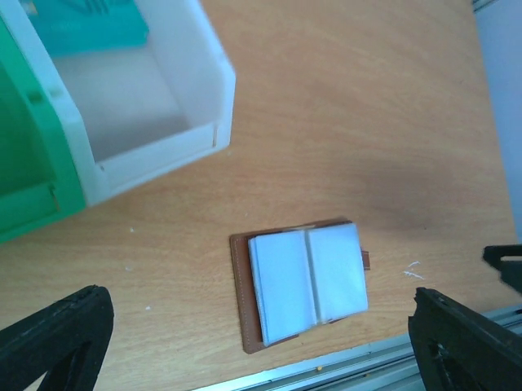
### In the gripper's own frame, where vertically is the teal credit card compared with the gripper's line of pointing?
Up 8.1 centimetres

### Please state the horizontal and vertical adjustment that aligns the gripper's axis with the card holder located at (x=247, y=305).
Left 1.3 centimetres, then down 14.0 centimetres

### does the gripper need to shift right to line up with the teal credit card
Nope

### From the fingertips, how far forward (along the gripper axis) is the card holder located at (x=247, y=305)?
13.9 centimetres

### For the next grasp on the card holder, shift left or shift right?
Left

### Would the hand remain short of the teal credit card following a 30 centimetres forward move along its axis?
Nope

